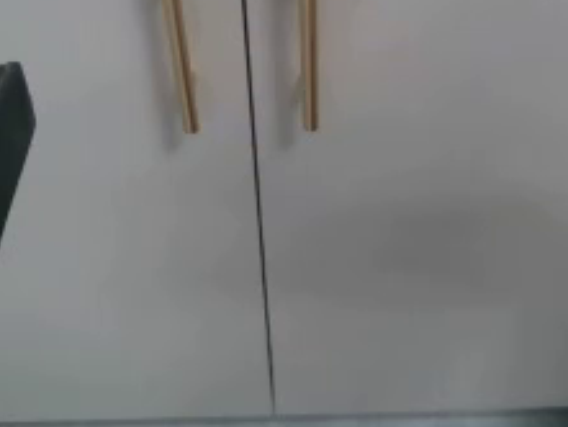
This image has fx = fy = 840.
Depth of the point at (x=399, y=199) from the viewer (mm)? 688 mm
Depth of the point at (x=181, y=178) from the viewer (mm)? 655 mm
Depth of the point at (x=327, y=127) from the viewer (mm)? 619 mm
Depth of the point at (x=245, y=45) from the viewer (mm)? 554 mm
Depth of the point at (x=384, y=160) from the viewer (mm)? 651 mm
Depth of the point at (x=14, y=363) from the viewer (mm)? 859 mm
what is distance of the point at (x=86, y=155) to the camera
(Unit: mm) 629 mm
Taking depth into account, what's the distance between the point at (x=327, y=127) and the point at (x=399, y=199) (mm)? 106 mm
